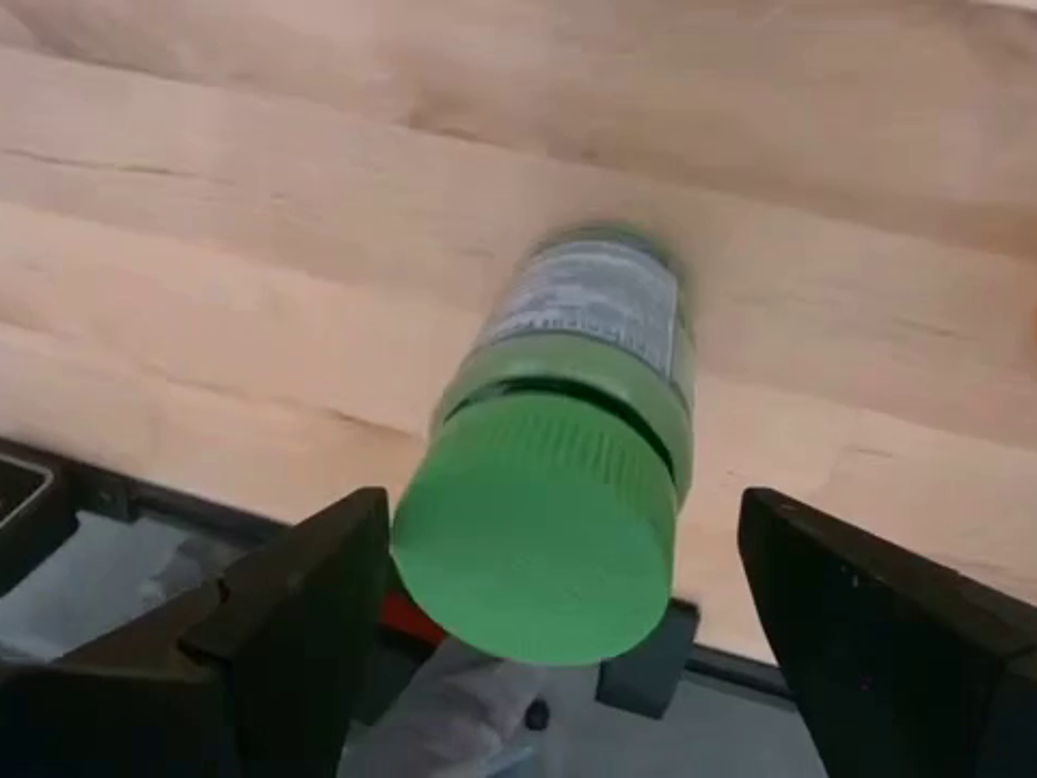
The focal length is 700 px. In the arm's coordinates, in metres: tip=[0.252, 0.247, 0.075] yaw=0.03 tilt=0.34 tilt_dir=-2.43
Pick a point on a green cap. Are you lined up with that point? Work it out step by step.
Green cap: at (534, 532)
Spot straight below the gripper: (576, 514)
Offset right in the picture: about -0.005 m
Offset up in the picture: about 0.001 m
Picture right, in the arm's axes = (cos(yaw), sin(yaw)) = (cos(0.03), sin(0.03)) = (1.000, 0.030)
Picture up, in the arm's axes = (-sin(yaw), cos(yaw)) = (-0.030, 1.000)
Move = offset right * picture right + offset up * picture up = -0.005 * (1.000, 0.030) + 0.001 * (-0.030, 1.000) = (-0.005, 0.001) m
New position = tip + move = (0.252, 0.247) + (-0.005, 0.001) = (0.247, 0.248) m
Distance to move = sqrt((-0.005)^2 + 0.001^2) = 0.005 m
Lined up (within 0.02 m)? 0.005 < 0.02, so yes
